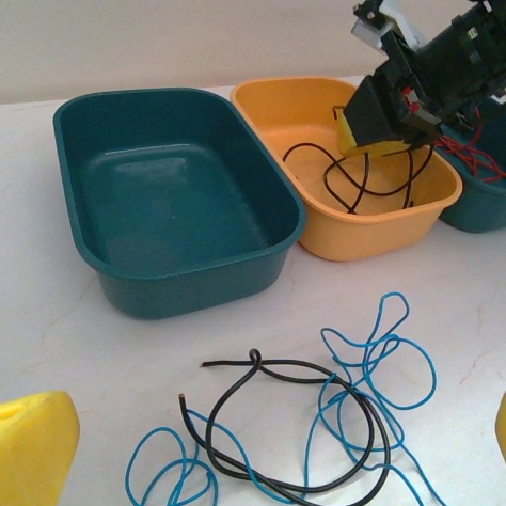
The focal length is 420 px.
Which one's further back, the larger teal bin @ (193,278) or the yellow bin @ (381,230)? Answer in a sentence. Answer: The more distant is the yellow bin.
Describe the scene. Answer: Black and blue cables lie tangled on a white surface in front of an empty teal bin. An orange bin beside it holds black cable, and another teal bin at the right edge holds red cable. A black robot gripper with a yellow tip reaches over the orange bin, while yellow fingertips show at the lower edges of the view.
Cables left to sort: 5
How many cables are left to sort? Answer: 5 cables
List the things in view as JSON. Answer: ["empty teal bin", "orange bin with black cable", "teal bin with red cable", "loose black cable", "loose blue cable", "black robot gripper with yellow tip", "yellow gripper fingertips", "white tabletop"]
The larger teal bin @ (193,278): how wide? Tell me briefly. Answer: Best guess: 163 millimetres.
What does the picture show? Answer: A robot gripper reaches over an orange bin of black cable, with teal bins beside it and loose black and blue cables on the white surface in front.
